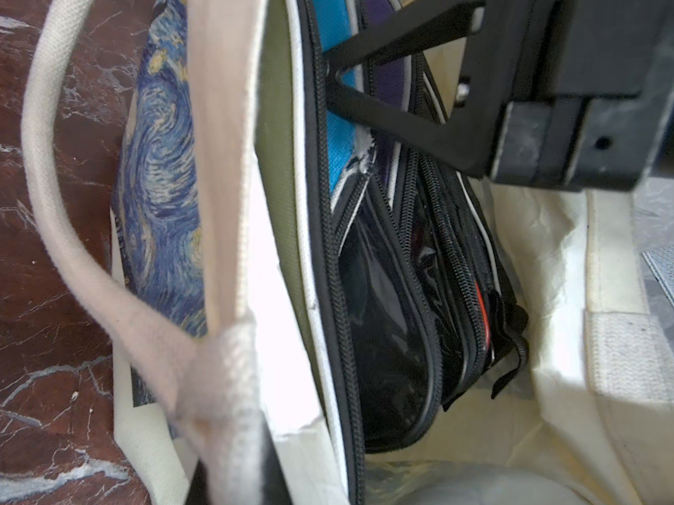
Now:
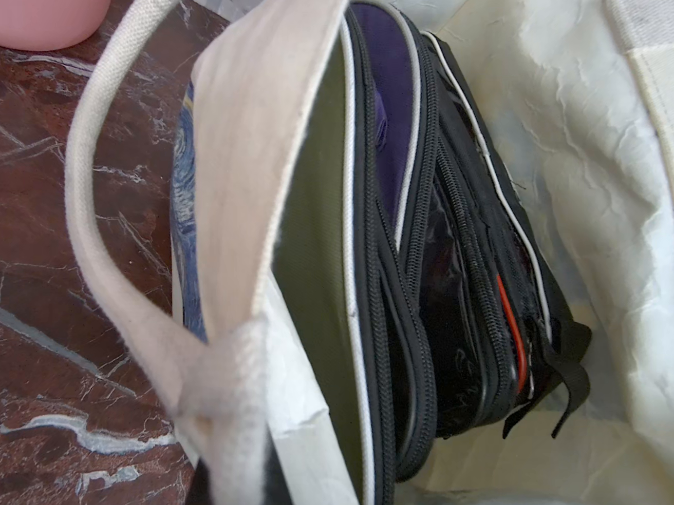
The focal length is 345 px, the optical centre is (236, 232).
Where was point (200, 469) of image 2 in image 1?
on the gripper
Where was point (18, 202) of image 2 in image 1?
out of view
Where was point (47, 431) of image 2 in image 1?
out of view
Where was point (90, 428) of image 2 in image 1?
out of view
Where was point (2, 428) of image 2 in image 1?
out of view
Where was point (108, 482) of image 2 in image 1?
out of view
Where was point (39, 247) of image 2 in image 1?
out of view
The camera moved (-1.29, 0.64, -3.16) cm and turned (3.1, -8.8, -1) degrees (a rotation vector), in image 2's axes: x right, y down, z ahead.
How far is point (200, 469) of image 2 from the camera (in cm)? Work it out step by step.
Match in image 1: it moves with the camera, so can't triangulate
Depth ~ 7.2 cm
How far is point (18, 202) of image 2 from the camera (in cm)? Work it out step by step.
Match in image 1: out of view, so can't triangulate
Depth ~ 25.4 cm
